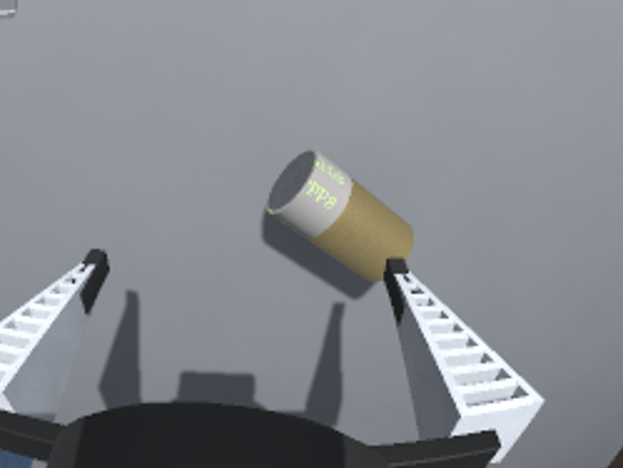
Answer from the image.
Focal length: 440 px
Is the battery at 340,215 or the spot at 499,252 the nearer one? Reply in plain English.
Of the spot at 499,252 and the battery at 340,215, the one nearer the lens is the battery at 340,215.
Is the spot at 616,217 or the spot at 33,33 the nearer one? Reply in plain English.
Of the spot at 33,33 and the spot at 616,217, the one nearer the lens is the spot at 33,33.
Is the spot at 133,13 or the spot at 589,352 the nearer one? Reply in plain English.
Of the spot at 589,352 and the spot at 133,13, the one nearer the lens is the spot at 133,13.
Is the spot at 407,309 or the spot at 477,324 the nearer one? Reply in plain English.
Of the spot at 477,324 and the spot at 407,309, the one nearer the lens is the spot at 407,309.
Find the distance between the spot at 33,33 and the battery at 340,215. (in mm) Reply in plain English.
The estimated distance from the battery at 340,215 to the spot at 33,33 is 152 millimetres.
